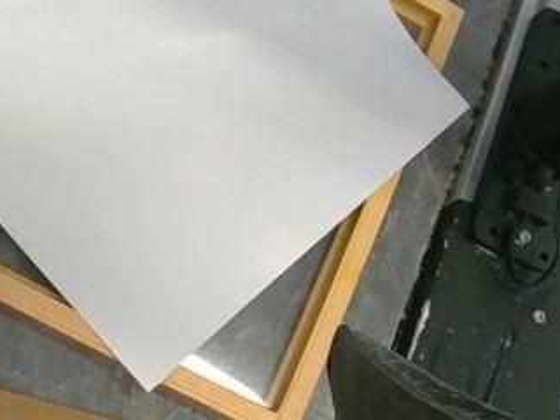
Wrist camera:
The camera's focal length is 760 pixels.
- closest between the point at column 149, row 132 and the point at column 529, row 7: The point at column 149, row 132
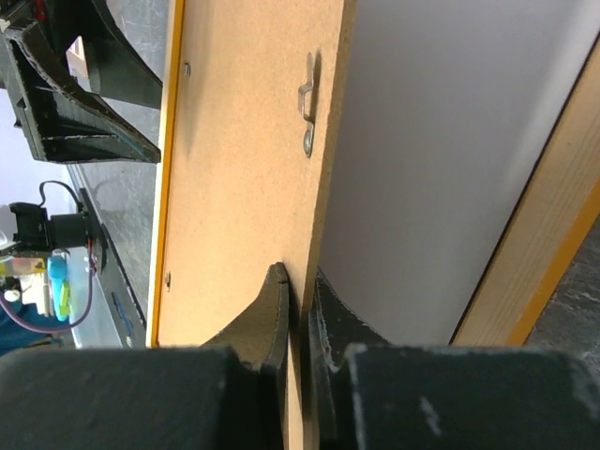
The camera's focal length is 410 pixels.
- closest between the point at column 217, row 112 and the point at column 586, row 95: The point at column 586, row 95
